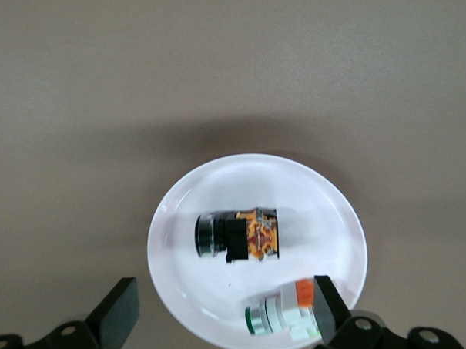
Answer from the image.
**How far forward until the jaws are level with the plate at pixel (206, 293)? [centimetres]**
Moving straight along its axis, the tool tip reaches the level of the plate at pixel (206, 293) after 10.8 cm.

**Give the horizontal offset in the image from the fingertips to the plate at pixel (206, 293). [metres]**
The horizontal offset in the image from the tool tip to the plate at pixel (206, 293) is 0.024 m left.

